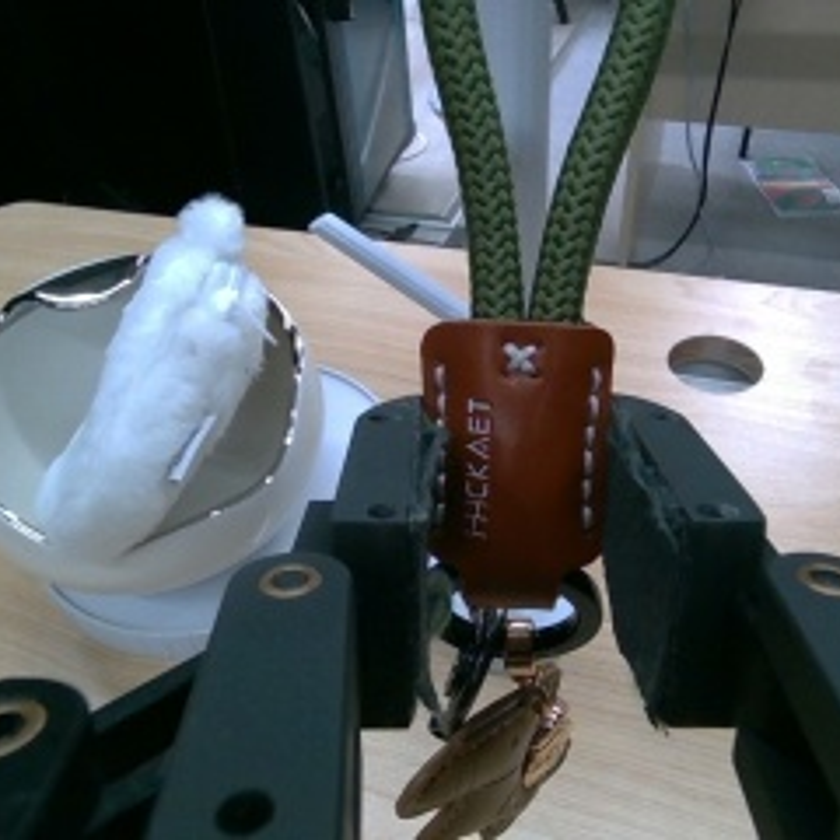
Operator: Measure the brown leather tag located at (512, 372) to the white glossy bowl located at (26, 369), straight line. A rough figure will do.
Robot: approximately 11 in
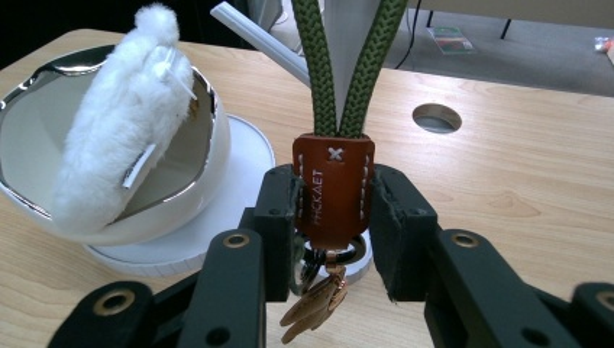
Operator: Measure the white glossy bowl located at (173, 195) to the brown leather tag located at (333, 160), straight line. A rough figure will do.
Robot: approximately 5 in
